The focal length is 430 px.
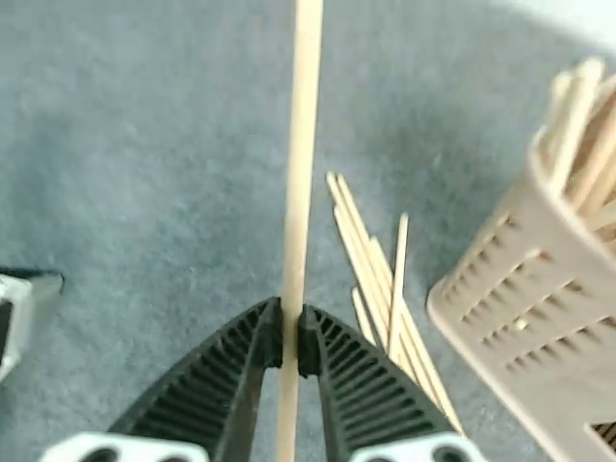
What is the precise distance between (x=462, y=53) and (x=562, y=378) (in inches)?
11.13

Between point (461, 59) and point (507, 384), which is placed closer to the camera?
point (507, 384)

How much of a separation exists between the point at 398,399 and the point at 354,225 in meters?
0.214

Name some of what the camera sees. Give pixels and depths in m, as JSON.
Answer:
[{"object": "basket", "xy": [524, 289], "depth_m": 0.183}]

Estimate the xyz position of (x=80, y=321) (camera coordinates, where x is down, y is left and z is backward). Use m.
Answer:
(0.056, 0.148, -0.269)

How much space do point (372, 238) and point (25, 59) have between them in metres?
0.324

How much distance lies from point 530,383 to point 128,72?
1.184 feet

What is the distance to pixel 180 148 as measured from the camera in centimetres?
32.5

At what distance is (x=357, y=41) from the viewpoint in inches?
14.83

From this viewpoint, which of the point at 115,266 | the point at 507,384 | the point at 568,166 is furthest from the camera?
the point at 115,266

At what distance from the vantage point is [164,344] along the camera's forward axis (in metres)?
0.264

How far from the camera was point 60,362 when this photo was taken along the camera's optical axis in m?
0.258

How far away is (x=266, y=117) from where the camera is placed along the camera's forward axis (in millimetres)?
339

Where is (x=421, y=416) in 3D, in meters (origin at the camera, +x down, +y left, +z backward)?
(0.036, -0.020, -0.084)

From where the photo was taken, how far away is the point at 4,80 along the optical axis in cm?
34.9

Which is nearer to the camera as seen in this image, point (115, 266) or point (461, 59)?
point (115, 266)

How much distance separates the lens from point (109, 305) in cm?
27.4

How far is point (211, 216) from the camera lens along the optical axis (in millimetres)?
302
